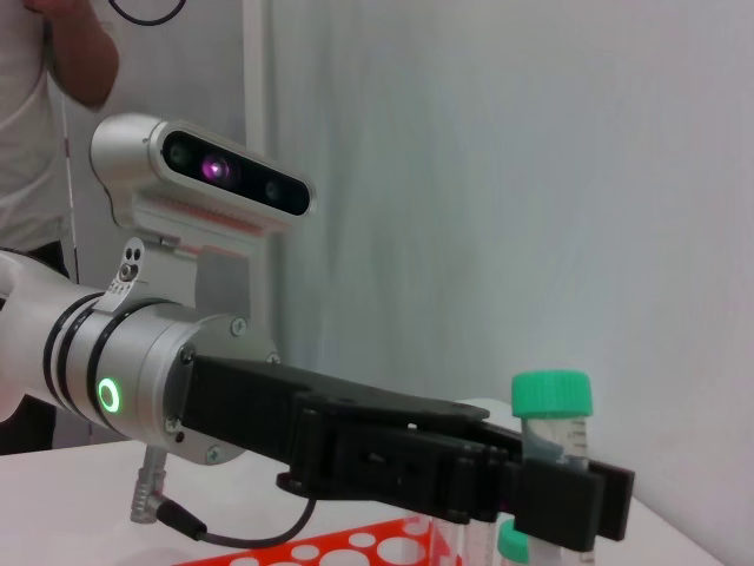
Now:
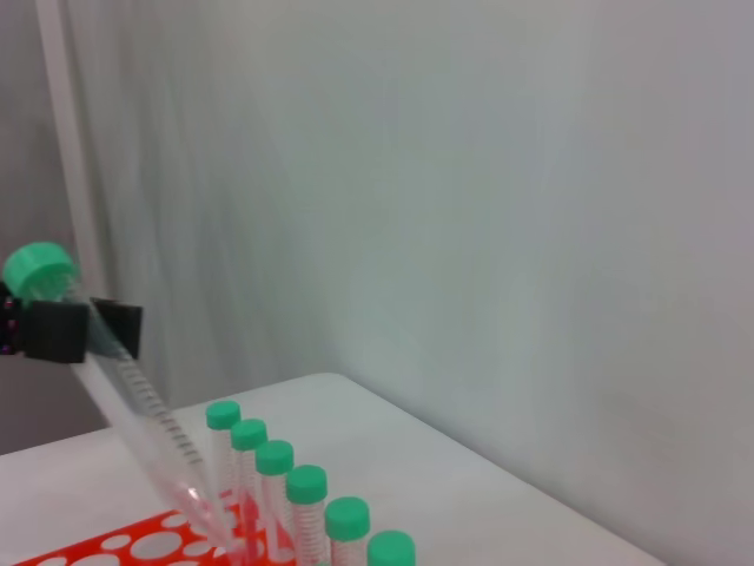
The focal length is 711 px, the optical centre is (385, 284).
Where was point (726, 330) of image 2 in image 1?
out of view
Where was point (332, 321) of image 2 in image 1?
[508, 348]
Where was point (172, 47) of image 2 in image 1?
[375, 53]
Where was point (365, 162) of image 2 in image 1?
[575, 190]
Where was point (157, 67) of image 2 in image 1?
[355, 71]
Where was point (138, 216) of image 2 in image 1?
[313, 211]
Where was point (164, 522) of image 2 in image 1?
[351, 540]
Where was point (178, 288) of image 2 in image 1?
[343, 286]
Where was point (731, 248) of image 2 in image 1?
out of view
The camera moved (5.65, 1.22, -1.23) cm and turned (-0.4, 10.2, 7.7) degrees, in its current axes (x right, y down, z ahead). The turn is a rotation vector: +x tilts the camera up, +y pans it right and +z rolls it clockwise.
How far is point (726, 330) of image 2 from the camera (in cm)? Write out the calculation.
Same point in image 1: out of view, so can't triangulate
Estimated depth: about 38.7 cm
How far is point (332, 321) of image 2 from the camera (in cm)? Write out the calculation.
Same point in image 1: (508, 348)
Lens distortion: small
Without the rotation = (508, 348) rotated by (0.4, -10.2, -7.7) degrees = (388, 334)
Disparity in x = 388 - 332 = 56 px
Pixels from centre = 388 - 385 = 3 px
Depth = (focal length * move right - pixels from centre * move ahead) / disparity = (711 * 5.65 - 3 * (-1.23)) / 56 = (4017.15 - (-3.69)) / 56 = 4020.84 / 56 = 71.8 cm
